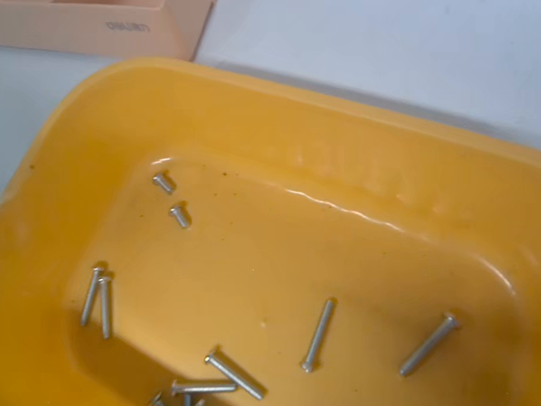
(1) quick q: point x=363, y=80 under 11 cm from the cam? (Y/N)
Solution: N
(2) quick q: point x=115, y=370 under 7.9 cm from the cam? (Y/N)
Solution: N
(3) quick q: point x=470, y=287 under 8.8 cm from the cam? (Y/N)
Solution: N
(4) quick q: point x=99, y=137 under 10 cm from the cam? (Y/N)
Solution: N
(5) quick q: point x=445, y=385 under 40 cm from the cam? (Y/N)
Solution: Y
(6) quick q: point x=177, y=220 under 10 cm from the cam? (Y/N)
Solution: N
